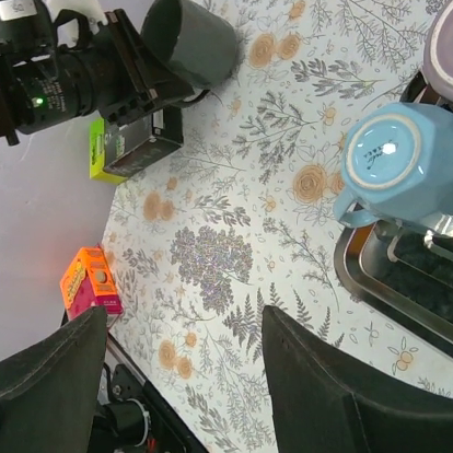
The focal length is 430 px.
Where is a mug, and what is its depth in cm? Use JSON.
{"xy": [189, 39], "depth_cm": 46.4}
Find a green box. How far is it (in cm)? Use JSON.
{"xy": [97, 154], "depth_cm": 68.7}
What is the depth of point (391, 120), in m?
0.259
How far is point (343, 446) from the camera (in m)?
0.071
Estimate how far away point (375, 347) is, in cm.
37.0
